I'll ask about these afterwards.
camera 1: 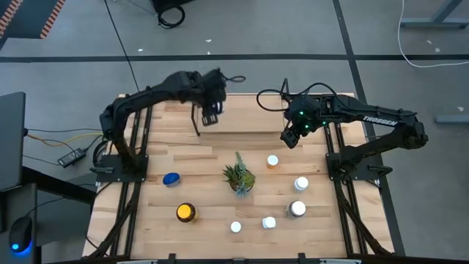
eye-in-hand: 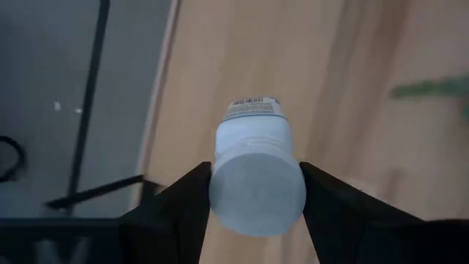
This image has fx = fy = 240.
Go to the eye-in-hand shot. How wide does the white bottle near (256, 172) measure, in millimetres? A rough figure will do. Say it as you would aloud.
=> thirty-three millimetres
